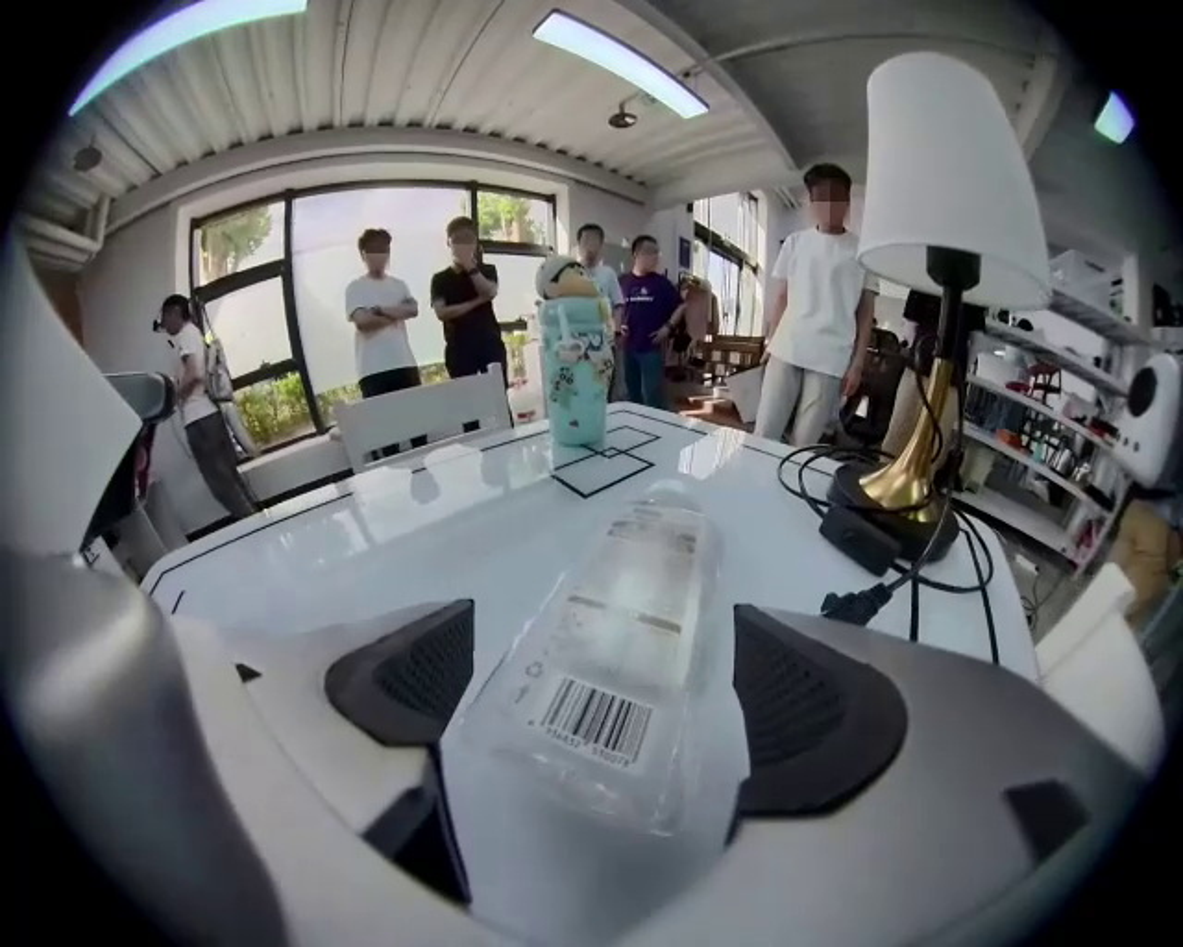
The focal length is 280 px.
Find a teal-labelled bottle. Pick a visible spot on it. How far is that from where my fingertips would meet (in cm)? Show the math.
Where the fingertips would meet: at (578, 604), depth: about 10.7 cm
Teal-labelled bottle: at (577, 326), depth: about 27.2 cm
Ahead = object depth - fingertip depth = 27.2 - 10.7 = 16.5 cm
Right of the fingertips: about -1.2 cm
Down from the fingertips: about -20.6 cm
Straight-line distance = sqrt(ahead^2 + right^2 + down^2) = sqrt(16.5^2 + (-1.2)^2 + (-20.6)^2) = 26.4 cm
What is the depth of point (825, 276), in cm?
81.6
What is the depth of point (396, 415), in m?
0.479
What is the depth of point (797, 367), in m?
1.041
